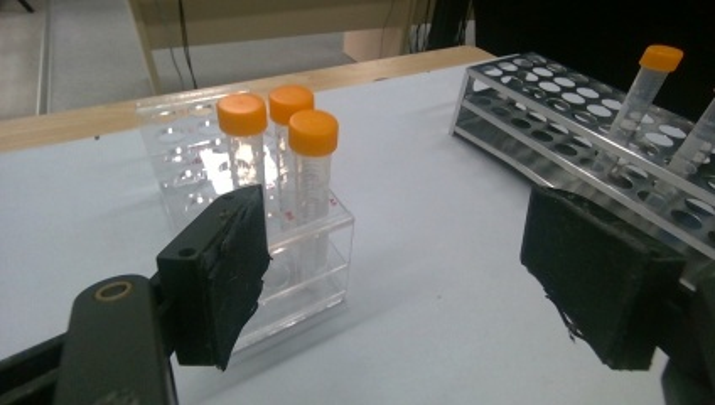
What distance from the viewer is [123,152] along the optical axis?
1.047ft

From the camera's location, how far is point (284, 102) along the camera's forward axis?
16.2 centimetres

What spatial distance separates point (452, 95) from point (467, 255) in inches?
10.27

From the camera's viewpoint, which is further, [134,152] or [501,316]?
[134,152]

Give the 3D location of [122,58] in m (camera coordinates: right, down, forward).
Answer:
(-1.331, -0.818, 2.057)

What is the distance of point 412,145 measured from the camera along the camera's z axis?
366 mm

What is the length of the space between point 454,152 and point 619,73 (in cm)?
93.9

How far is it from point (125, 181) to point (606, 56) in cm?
120.7

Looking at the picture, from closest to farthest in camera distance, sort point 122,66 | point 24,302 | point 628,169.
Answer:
point 24,302
point 628,169
point 122,66

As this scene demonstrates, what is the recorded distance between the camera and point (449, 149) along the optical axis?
0.367 metres

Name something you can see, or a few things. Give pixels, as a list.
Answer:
- clear acrylic rack [295,279]

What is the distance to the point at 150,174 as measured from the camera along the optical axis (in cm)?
30.0

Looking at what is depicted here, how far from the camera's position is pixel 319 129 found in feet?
0.490

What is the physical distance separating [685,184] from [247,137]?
0.268m

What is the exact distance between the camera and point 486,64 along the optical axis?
0.349 metres

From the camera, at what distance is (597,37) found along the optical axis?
1020mm

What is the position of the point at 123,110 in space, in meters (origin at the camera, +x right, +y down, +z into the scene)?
(-0.261, -0.103, 0.406)

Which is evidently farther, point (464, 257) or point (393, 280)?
point (464, 257)
